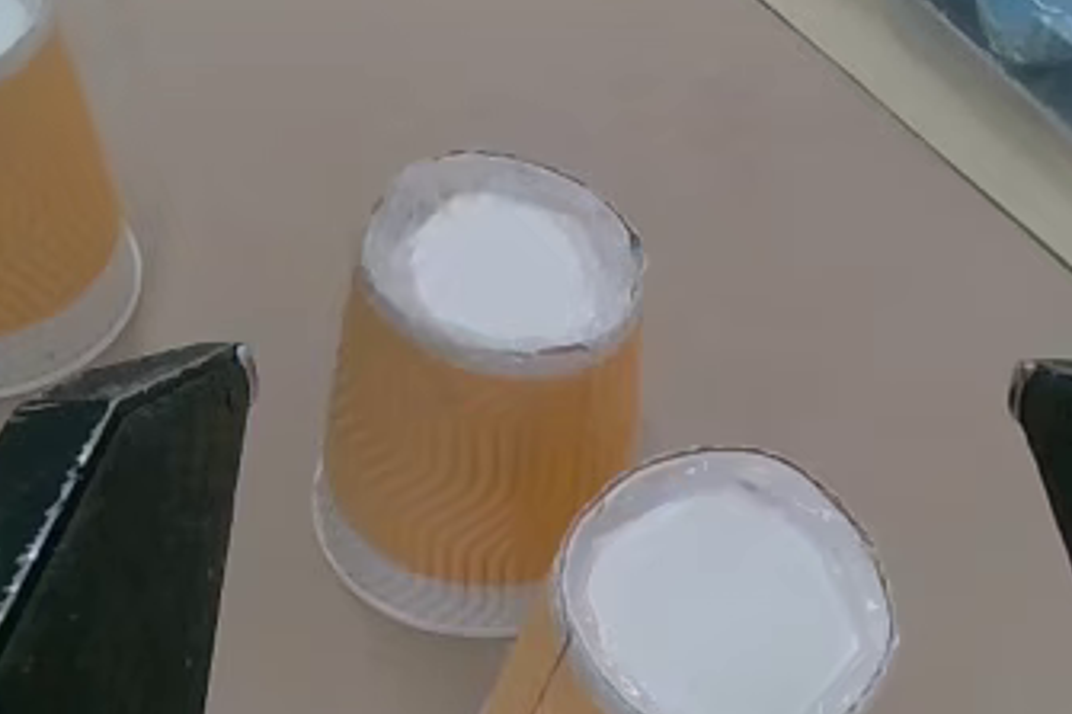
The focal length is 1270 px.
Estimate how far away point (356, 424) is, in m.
0.25
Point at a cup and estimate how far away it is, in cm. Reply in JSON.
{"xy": [484, 382], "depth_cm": 22.1}
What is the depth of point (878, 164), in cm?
41.1
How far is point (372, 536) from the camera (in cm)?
25.9
